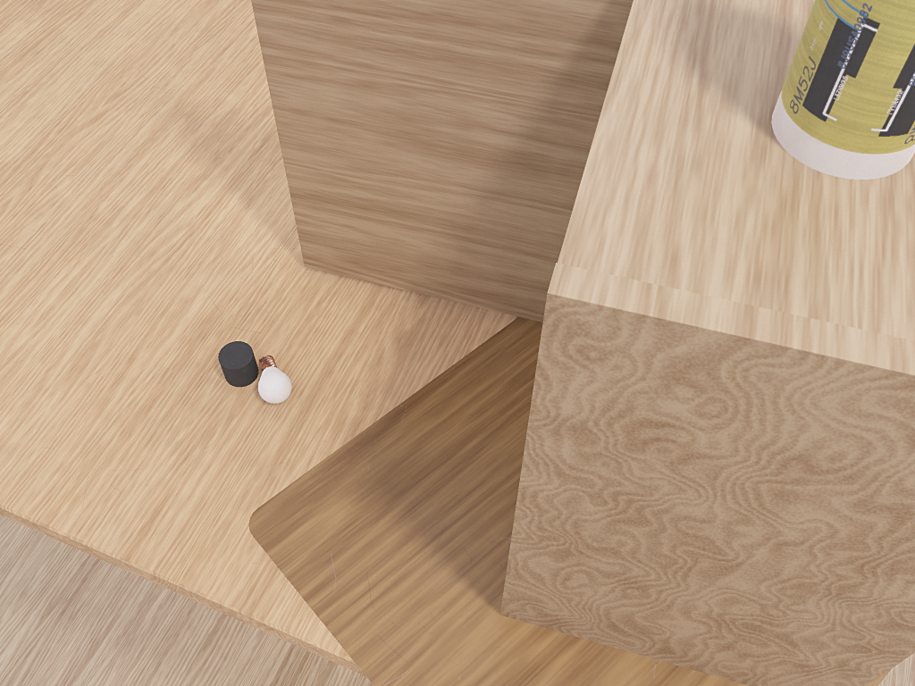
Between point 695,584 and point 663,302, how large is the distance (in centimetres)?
24.6

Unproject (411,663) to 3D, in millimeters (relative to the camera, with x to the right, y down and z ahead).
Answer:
(-34, 234, 639)

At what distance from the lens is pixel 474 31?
0.59 m

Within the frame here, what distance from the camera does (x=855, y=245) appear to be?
1.205ft

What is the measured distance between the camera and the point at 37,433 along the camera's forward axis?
2.463ft

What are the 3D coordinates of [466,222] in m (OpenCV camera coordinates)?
(0.008, -0.102, 0.742)

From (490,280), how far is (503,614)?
0.29 metres

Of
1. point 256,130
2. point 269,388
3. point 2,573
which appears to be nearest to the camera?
point 269,388

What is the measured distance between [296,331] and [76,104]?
0.43 metres

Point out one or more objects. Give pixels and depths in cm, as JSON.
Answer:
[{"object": "cap", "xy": [239, 363], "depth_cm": 76.0}]

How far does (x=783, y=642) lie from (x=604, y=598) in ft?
0.37

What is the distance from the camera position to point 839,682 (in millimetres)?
581

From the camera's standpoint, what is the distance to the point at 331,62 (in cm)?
64.7

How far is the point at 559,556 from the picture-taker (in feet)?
1.79

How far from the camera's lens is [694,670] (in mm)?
638

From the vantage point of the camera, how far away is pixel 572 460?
448 mm

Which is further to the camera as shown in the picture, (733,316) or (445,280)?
(445,280)

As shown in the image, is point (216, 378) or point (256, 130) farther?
point (256, 130)
